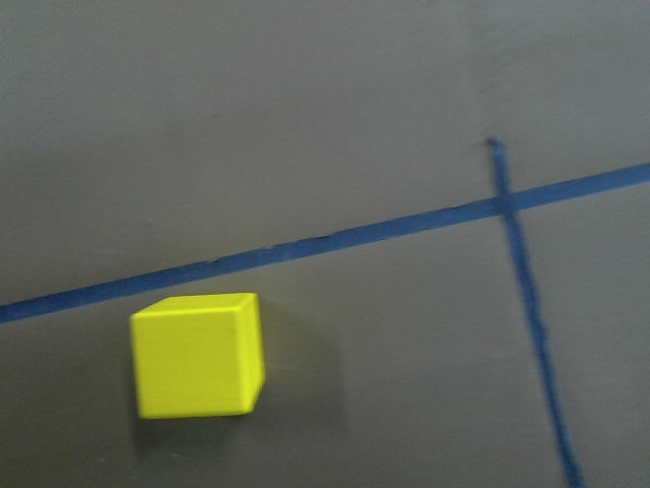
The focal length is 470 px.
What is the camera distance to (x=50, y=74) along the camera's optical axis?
265 millimetres

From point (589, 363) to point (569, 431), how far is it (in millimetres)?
40

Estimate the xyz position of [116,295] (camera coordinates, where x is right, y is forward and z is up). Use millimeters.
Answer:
(-118, 267, -27)

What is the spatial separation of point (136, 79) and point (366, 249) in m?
0.160

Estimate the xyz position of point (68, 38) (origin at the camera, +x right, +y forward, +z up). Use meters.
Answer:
(-0.144, 0.264, 0.117)

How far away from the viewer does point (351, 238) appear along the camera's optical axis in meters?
0.265

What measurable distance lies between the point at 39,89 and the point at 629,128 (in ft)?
1.093

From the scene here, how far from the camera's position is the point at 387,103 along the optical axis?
26.4cm

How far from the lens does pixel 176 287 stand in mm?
266

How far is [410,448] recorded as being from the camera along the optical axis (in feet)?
0.872

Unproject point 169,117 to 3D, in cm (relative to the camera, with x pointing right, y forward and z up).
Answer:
(-8.8, 26.5, 7.2)

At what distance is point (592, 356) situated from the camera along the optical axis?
266mm

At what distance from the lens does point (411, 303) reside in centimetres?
26.5

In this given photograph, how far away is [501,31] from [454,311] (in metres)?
0.159

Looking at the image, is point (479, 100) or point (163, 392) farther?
point (479, 100)

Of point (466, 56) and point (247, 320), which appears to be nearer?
point (247, 320)

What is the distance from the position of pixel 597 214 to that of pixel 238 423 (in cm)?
23.4

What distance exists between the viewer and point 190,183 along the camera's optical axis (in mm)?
265

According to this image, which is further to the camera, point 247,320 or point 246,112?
point 246,112

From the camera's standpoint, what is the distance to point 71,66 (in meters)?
0.265

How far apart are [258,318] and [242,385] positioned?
0.046 m
